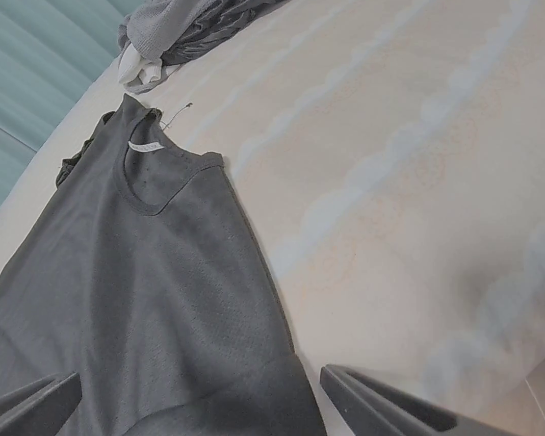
Q: is pixel <102, 137> further away than 20 cm from cam
Write 1 for yes and 0 for no.
A: 1
Q: Say which is more distant from the camera: pixel <301, 75> or pixel <282, 391>.
A: pixel <301, 75>
Q: Range to pixel <340, 287>? Answer in cm.
A: 10.0
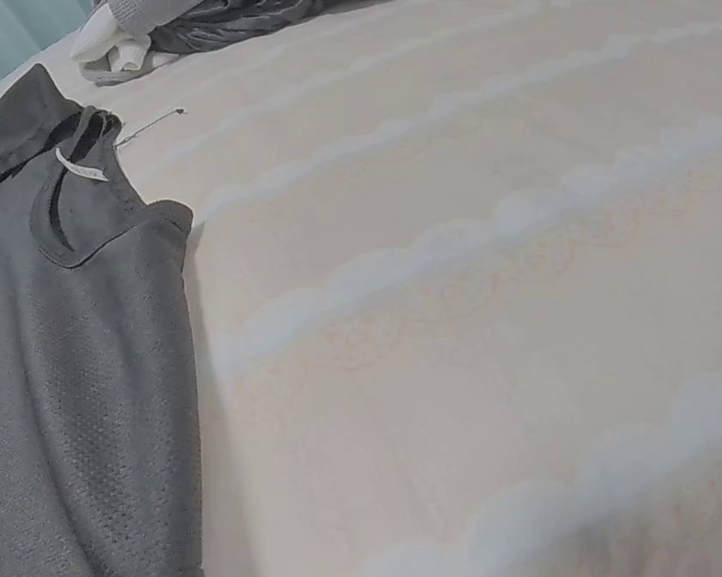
Q: is pixel <227, 380> further away than 6 cm from cam
Write 1 for yes and 0 for no.
A: 1
Q: Range to pixel <526, 329>? Answer in cm.
A: 11.0
